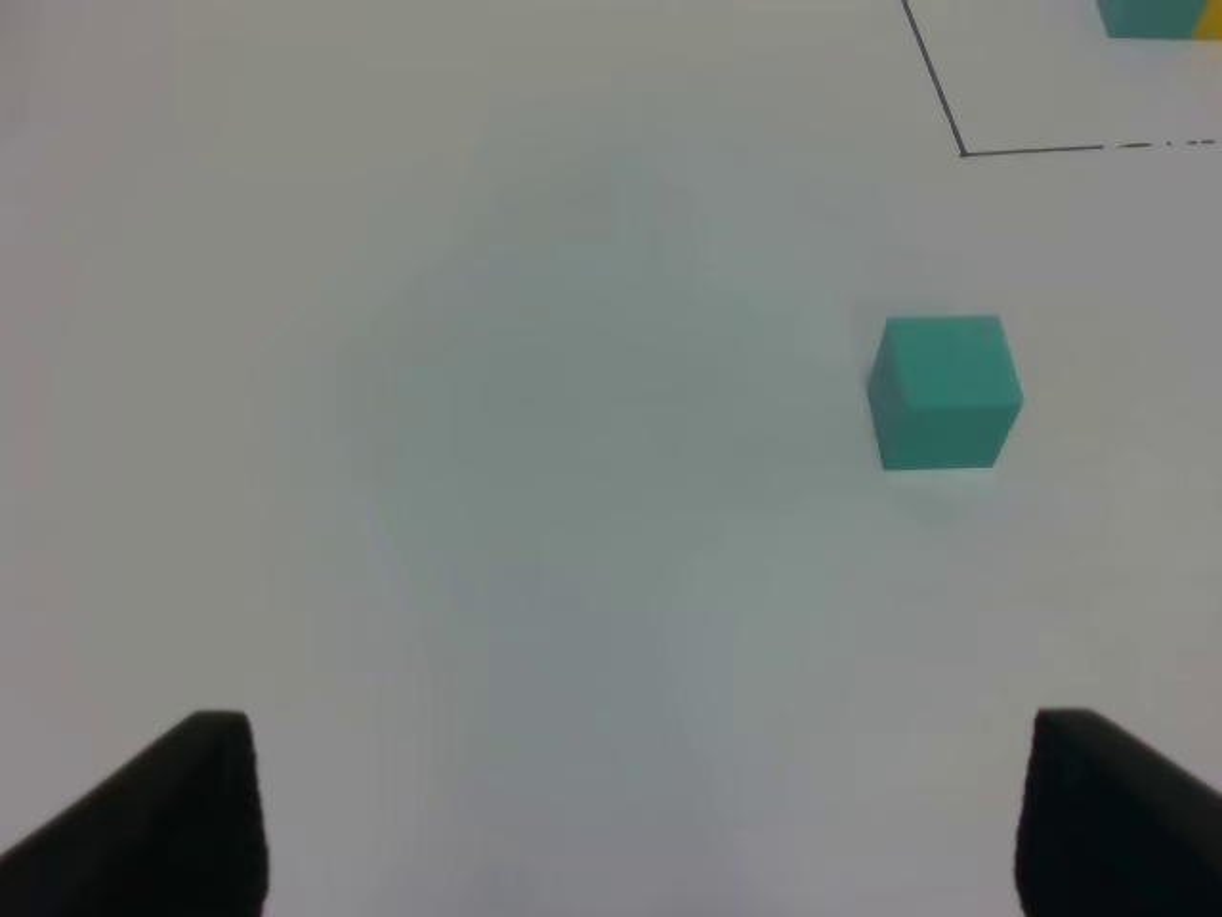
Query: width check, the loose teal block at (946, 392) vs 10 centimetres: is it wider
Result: no
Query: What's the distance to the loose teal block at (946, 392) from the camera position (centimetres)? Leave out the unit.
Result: 34.9
